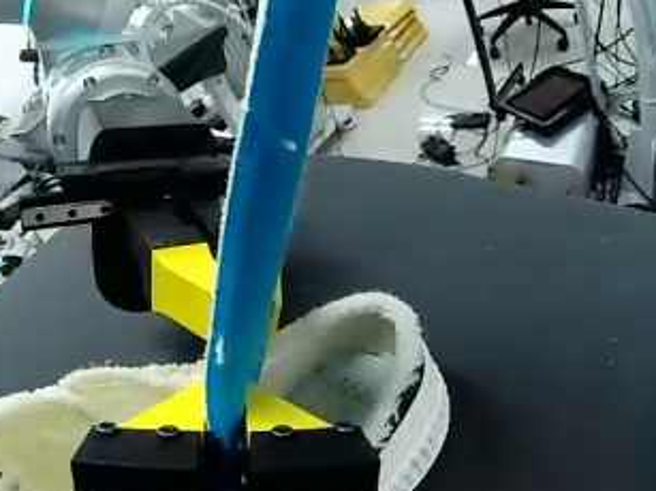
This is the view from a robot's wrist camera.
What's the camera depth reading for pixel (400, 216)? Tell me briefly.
Depth: 29.2 centimeters.

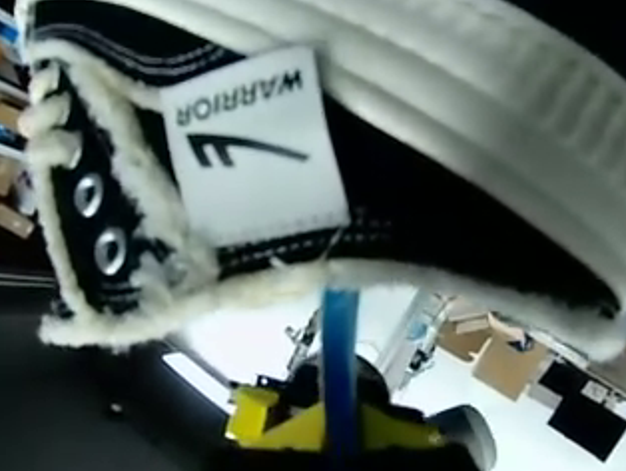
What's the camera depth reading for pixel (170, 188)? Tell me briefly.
Depth: 9.0 centimeters.

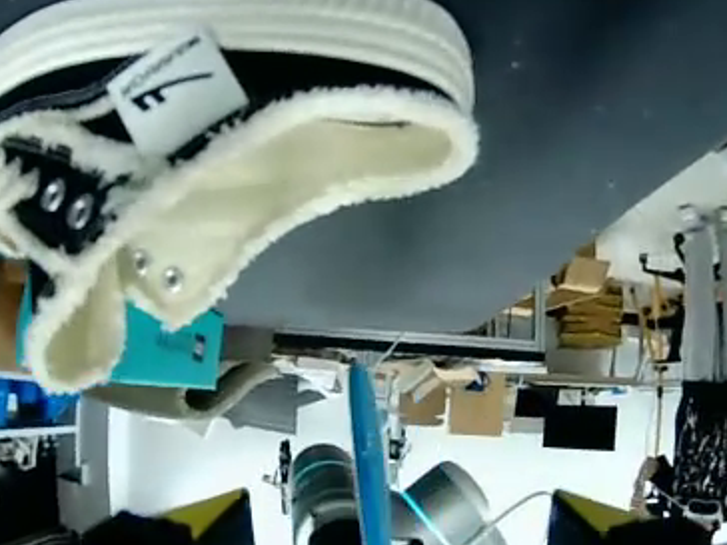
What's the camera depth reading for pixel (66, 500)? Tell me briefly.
Depth: 305.9 centimeters.

